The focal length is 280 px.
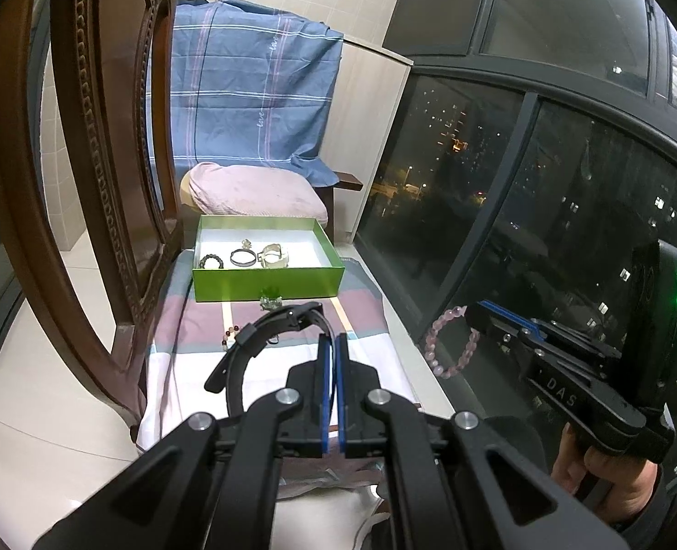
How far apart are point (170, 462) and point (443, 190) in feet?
3.869

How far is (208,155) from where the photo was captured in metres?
0.992

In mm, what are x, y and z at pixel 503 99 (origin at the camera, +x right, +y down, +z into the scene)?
(582, -608, 711)

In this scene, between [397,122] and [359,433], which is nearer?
[359,433]

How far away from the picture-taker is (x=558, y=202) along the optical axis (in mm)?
597

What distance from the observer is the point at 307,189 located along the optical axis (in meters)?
0.838

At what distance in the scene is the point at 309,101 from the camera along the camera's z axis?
3.502 ft

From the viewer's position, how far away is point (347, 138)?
127.9cm

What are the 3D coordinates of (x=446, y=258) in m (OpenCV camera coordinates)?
(0.423, -0.062, 1.047)

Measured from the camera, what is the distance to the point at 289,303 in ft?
1.691

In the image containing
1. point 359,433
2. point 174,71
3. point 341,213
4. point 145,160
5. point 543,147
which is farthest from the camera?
point 341,213

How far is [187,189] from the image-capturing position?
0.623m

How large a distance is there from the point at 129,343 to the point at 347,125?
1.305 metres

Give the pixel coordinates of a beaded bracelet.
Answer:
(230,335)

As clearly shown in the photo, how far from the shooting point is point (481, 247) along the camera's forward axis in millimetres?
873

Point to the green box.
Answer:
(266, 287)

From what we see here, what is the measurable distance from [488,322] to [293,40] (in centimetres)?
127.7

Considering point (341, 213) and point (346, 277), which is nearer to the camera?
point (346, 277)

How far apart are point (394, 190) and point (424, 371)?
882mm

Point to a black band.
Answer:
(257,341)
